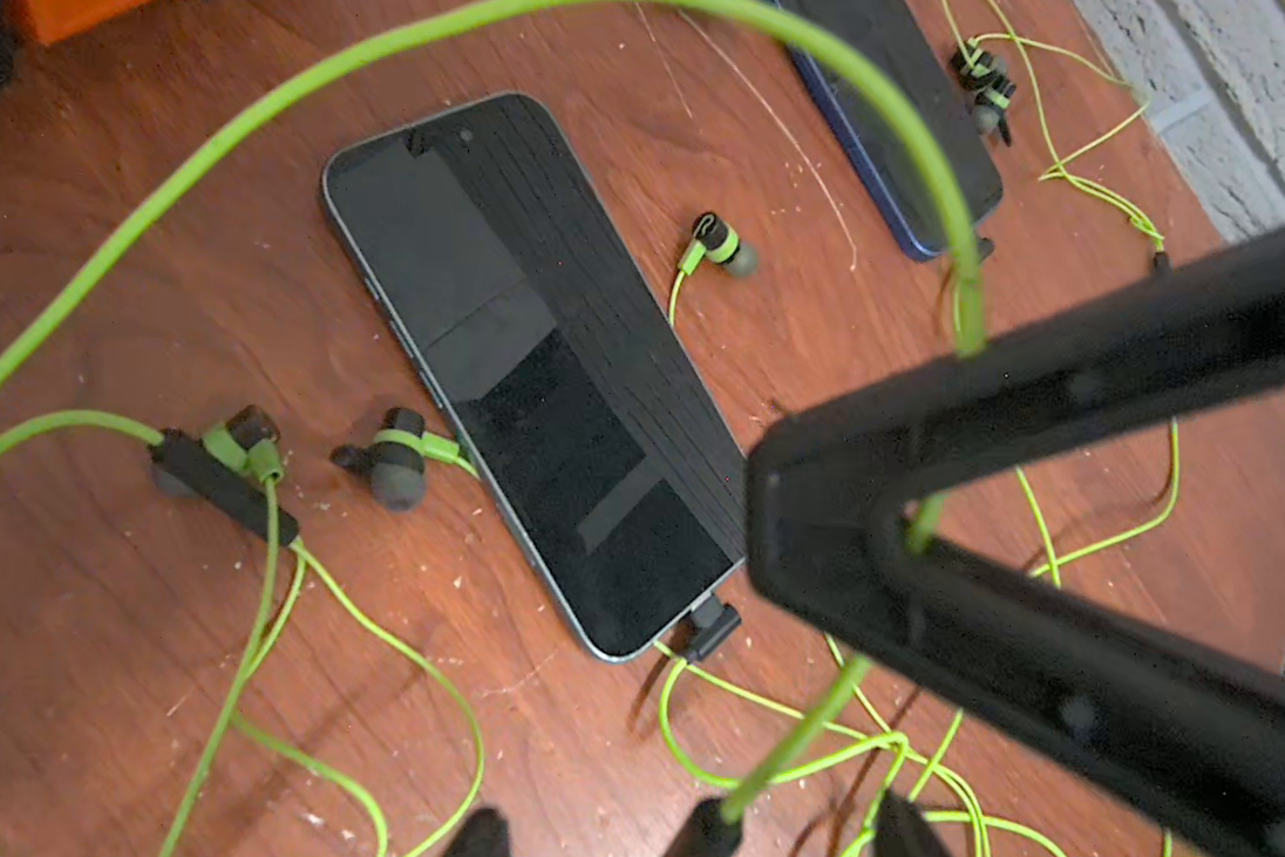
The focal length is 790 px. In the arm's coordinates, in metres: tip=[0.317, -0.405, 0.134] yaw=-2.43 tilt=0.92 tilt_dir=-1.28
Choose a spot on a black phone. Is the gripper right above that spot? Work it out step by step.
Black phone: at (530, 373)
Going straight down, the gripper lands at: (475, 756)
Gap right in the picture ≈ 0.005 m
Gap up in the picture ≈ 0.090 m
Picture right, in the arm's axes = (cos(yaw), sin(yaw)) = (cos(-2.43), sin(-2.43)) = (-0.757, -0.653)
Picture up, in the arm's axes = (-sin(yaw), cos(yaw)) = (0.653, -0.757)
Move = gap right × picture right + gap up × picture up = 0.005 × (-0.757, -0.653) + 0.090 × (0.653, -0.757) = (0.055, -0.071) m
New position = tip + move = (0.317, -0.405) + (0.055, -0.071) = (0.372, -0.476) m
Distance to move = √(0.055² + (-0.071)²) = 0.090 m
Lined up (within 0.02 m)? 0.090 ≥ 0.02, so no
